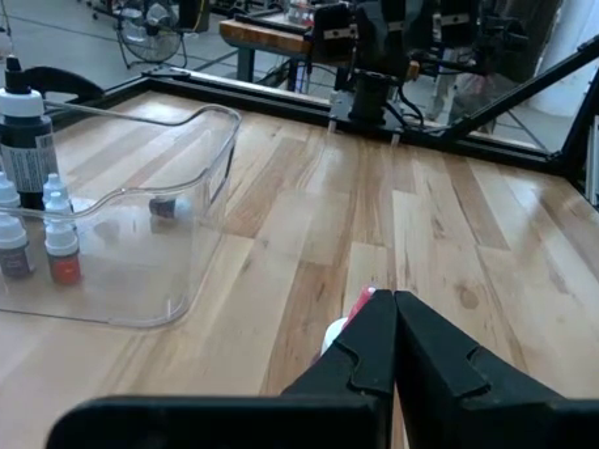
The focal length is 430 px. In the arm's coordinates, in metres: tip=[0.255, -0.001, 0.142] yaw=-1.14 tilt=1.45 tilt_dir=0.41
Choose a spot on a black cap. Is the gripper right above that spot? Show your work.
Black cap: pixel (18, 87)
Where the gripper would land: below the picture
Offset right in the picture: about -0.262 m
Offset up in the picture: about 0.236 m
Picture right, in the arm's axes = (cos(yaw), sin(yaw)) = (cos(-1.14), sin(-1.14)) = (0.418, -0.909)
Picture up, in the arm's axes = (-sin(yaw), cos(yaw)) = (0.909, 0.418)
Move = offset right * picture right + offset up * picture up = -0.262 * (0.418, -0.909) + 0.236 * (0.909, 0.418) = (0.105, 0.337) m
New position = tip + move = (0.255, -0.001) + (0.105, 0.337) = (0.360, 0.336) m
Length of the move = sqrt(0.105^2 + 0.337^2) = 0.353 m
Lined up (within 0.02 m)? 0.353 >= 0.02, so no
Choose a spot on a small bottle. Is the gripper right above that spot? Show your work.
Small bottle: pixel (9, 237)
Where the gripper would land: below the picture
Offset right in the picture: about -0.219 m
Offset up in the picture: about 0.147 m
Picture right, in the arm's axes = (cos(yaw), sin(yaw)) = (cos(-1.14), sin(-1.14)) = (0.418, -0.909)
Picture up, in the arm's axes = (-sin(yaw), cos(yaw)) = (0.909, 0.418)
Move = offset right * picture right + offset up * picture up = -0.219 * (0.418, -0.909) + 0.147 * (0.909, 0.418) = (0.042, 0.261) m
New position = tip + move = (0.255, -0.001) + (0.042, 0.261) = (0.297, 0.260) m
Length of the move = sqrt(0.042^2 + 0.261^2) = 0.264 m
Lined up (within 0.02 m)? 0.264 >= 0.02, so no
